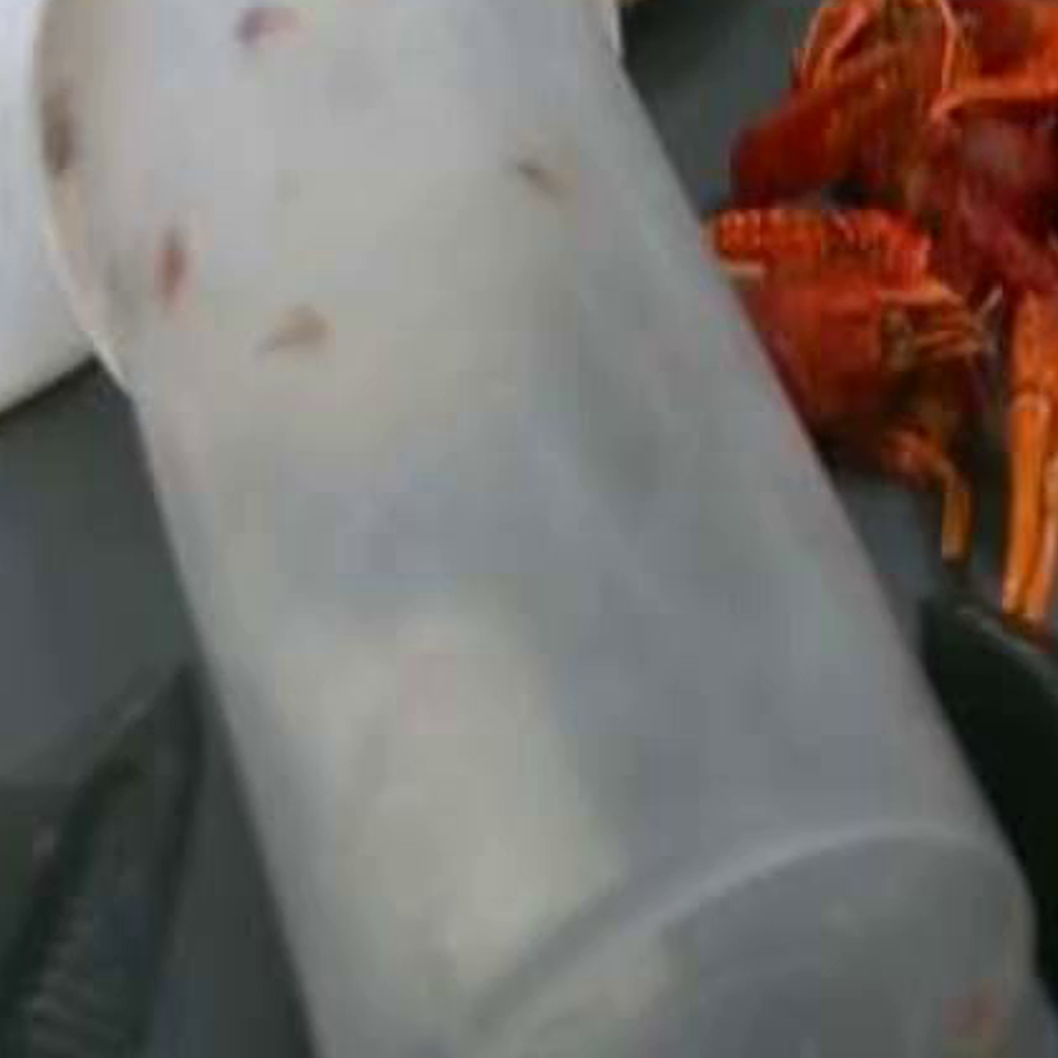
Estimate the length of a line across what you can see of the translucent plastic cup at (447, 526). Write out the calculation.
Physical span ~ 6.2 cm
Endpoints: (190, 608), (794, 418)
Apparent span = sqrt((794 - 190)**2 + (608 - 418)**2) = 633 px
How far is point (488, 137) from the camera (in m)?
0.125
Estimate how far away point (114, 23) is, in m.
0.158
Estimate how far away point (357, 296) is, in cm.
11.9
